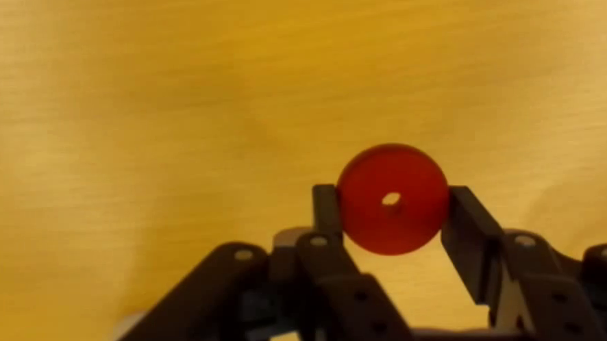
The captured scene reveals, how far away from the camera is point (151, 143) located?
0.279m

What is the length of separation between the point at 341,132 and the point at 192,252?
0.120 metres

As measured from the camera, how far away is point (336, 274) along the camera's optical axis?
10.8cm

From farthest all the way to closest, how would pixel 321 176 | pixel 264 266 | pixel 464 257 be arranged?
pixel 321 176 > pixel 464 257 > pixel 264 266

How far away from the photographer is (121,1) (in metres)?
0.245

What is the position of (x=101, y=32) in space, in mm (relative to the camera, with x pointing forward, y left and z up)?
(251, 102, 70)

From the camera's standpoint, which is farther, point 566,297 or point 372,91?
point 372,91

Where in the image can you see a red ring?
(392, 230)

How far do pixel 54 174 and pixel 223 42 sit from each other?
12.5 cm

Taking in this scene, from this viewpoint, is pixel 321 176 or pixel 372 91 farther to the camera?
pixel 321 176

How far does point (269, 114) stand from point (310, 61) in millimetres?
37

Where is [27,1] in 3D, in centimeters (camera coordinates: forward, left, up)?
(24.3, 13.6, 8.3)

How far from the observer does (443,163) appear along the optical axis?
29.0cm

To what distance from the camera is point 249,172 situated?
289 millimetres

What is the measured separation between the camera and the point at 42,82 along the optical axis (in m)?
0.262

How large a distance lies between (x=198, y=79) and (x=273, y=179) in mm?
71

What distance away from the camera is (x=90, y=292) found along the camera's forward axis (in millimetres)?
324

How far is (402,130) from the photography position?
280mm
